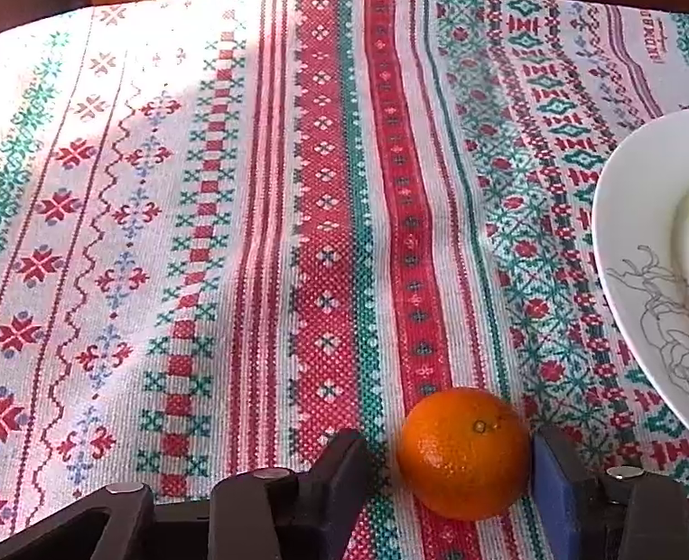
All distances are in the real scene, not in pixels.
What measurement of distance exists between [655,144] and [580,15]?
101mm

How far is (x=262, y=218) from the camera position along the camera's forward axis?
0.23m

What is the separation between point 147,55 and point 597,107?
0.649 ft

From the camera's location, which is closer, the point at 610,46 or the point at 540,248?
the point at 540,248

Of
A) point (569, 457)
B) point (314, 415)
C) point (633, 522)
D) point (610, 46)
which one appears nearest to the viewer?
point (633, 522)

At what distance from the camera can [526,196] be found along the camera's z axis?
22.9 cm

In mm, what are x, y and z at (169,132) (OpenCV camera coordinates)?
(-70, -57, 256)

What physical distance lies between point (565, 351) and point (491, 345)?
0.02 meters

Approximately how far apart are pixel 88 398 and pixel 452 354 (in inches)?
4.12

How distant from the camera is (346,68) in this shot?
279 mm

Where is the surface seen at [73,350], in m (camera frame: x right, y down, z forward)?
(-0.082, 0.020, 0.191)

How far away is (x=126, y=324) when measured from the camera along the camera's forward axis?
196 mm

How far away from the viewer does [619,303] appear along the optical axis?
0.18 metres

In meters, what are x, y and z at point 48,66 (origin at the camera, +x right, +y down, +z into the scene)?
(-0.140, -0.097, 0.281)

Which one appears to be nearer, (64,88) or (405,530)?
(405,530)

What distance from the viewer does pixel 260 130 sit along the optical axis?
0.842 feet

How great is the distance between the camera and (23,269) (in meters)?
0.21

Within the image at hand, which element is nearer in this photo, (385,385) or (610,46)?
(385,385)

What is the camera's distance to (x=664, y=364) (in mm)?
171

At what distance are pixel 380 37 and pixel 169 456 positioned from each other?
0.683 ft

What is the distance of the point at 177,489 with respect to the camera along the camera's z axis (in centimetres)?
16.4

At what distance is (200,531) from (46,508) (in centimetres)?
8.6

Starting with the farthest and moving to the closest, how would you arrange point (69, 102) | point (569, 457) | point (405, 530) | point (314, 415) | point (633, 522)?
point (69, 102), point (314, 415), point (405, 530), point (569, 457), point (633, 522)
